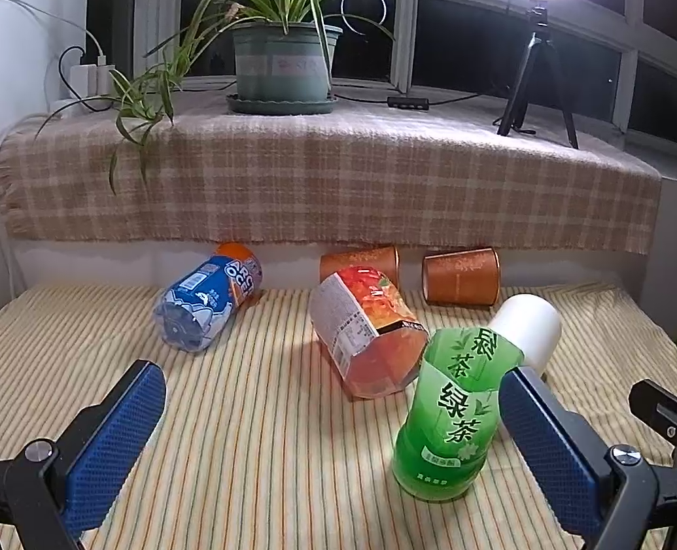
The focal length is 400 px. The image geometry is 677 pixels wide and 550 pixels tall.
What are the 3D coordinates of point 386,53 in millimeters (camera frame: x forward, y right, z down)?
(1057, 145, -650)

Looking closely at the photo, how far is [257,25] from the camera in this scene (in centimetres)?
40.5

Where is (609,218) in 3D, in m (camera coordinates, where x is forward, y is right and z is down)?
(0.473, 0.386, -0.074)

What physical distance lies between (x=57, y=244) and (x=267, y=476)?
38.6cm

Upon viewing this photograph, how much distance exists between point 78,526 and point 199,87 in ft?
3.987

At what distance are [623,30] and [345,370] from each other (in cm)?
155.5

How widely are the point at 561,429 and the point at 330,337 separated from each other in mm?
263

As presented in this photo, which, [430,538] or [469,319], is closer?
[430,538]

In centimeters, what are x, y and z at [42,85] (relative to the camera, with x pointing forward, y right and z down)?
(43.9, -45.2, -28.3)

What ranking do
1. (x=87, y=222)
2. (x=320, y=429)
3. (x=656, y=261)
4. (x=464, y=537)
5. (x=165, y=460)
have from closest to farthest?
(x=464, y=537) < (x=165, y=460) < (x=320, y=429) < (x=87, y=222) < (x=656, y=261)

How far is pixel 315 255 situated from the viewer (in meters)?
0.462

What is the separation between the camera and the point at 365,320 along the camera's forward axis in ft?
1.022

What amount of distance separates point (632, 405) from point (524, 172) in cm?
34.0

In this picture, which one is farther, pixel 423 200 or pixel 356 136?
pixel 423 200

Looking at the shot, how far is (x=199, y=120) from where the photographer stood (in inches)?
15.96

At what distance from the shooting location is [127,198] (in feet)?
1.306

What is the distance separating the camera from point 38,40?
1.299 feet

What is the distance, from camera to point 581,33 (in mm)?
1003

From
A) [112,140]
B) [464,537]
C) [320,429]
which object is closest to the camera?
[464,537]

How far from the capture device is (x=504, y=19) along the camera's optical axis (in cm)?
99.6

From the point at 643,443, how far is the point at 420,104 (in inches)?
22.39

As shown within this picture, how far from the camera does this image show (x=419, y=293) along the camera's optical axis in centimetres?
48.8

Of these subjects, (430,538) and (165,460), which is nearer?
(430,538)
